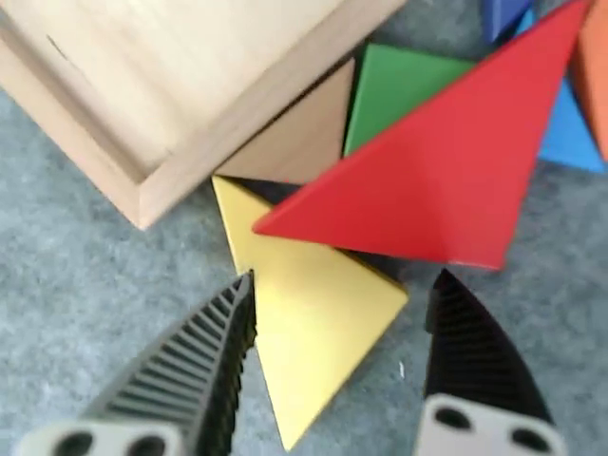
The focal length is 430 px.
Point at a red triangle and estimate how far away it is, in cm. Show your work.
Location: (431, 190)
Opposite edges: (416, 109), (509, 241)
Size in the image = sqrt((509 - 416)^2 + (241 - 109)^2) = 161 px
Actual size: about 4.1 cm
Depth = focal length * actual size / size in the image = 430 * 4.1 / 161 = 11.0 cm
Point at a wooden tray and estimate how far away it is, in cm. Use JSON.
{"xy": [148, 89], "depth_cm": 10.9}
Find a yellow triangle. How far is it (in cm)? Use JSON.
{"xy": [326, 308], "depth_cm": 12.4}
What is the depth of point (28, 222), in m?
0.12
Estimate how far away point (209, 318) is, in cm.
10.1
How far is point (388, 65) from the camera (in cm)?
10.2
